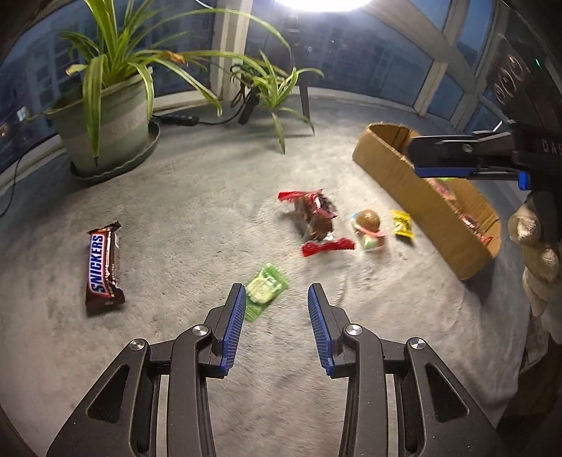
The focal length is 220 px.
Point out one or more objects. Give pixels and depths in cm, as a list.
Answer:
- crumpled red-and-dark wrapper (314,218): 17.8 cm
- open cardboard box (427,197): 21.0 cm
- small yellow packet (401,225): 22.5 cm
- grey carpet (197,197): 20.4 cm
- potted plant (112,105): 14.0 cm
- flat green packet (263,292): 15.8 cm

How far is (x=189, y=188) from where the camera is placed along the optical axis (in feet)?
0.69

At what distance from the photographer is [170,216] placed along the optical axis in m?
0.19

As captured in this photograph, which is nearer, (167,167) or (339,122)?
(167,167)

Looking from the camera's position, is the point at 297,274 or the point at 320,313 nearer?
the point at 320,313

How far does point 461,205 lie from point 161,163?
0.47 m

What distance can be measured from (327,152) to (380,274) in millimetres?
193

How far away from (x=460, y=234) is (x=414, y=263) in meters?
0.07

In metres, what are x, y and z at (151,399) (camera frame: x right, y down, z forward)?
(-0.042, 0.055, 0.047)

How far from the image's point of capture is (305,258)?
185mm

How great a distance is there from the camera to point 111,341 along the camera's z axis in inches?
4.36

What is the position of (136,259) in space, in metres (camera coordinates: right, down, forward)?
(-0.119, 0.022, 0.154)

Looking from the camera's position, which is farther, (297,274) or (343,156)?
(343,156)

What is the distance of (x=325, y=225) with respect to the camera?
0.591 feet

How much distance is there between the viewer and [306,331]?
14.7 cm

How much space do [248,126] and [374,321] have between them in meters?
0.31

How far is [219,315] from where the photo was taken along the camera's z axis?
8.9cm

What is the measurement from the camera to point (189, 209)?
194 mm
